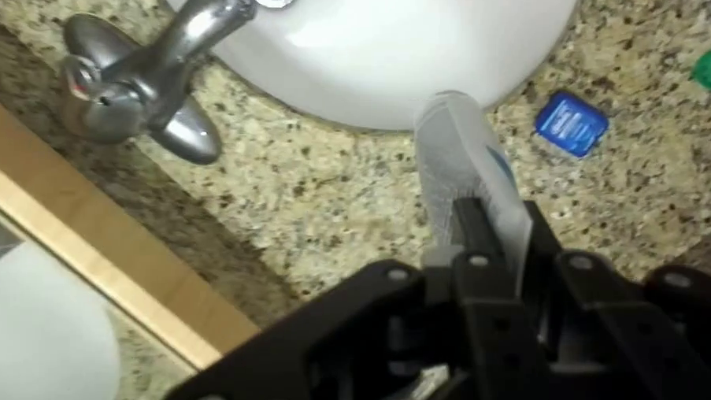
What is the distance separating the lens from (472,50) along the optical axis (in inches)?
18.38

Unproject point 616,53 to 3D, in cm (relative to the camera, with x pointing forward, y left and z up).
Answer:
(45.4, -21.4, 12.0)

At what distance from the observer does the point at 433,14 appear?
1.509 ft

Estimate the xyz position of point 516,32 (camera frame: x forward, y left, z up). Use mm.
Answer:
(457, -131, 137)

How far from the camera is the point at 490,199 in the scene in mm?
155

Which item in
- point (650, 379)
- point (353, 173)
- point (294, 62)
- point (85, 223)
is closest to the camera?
point (650, 379)

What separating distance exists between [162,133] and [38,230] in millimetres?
136

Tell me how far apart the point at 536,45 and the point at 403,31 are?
110 millimetres

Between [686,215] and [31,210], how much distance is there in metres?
0.53

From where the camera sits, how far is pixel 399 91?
0.49m

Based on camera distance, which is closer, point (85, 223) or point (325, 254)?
point (85, 223)

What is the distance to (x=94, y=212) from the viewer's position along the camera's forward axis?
0.44 metres

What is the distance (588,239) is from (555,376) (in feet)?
1.58

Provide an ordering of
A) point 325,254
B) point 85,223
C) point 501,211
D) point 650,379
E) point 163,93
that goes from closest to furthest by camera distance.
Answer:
point 650,379 → point 501,211 → point 85,223 → point 163,93 → point 325,254

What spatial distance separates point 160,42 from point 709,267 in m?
0.49

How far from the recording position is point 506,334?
0.09 m

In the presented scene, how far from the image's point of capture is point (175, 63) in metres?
0.43

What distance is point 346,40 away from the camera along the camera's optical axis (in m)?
0.48

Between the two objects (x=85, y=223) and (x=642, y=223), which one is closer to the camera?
(x=85, y=223)

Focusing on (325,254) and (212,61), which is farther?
(325,254)

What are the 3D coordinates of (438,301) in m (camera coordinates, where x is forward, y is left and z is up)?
(0.121, -0.017, -0.021)

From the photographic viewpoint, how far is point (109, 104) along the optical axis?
1.339ft
